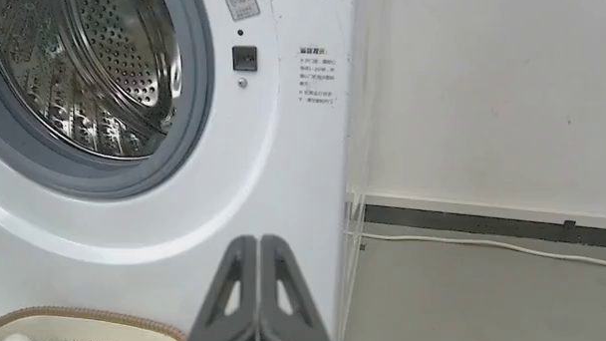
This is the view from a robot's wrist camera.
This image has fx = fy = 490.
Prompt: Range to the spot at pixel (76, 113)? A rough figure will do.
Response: Roughly 0.74 meters.

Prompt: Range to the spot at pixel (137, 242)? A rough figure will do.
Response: Roughly 0.56 meters.

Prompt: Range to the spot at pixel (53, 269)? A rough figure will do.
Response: Roughly 0.59 meters.

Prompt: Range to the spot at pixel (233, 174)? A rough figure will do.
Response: Roughly 0.50 meters.

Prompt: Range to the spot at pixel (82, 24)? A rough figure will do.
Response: Roughly 0.76 meters.

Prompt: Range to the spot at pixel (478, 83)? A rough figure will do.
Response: Roughly 0.93 meters.

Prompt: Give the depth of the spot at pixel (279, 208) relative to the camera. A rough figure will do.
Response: The depth is 0.48 meters.

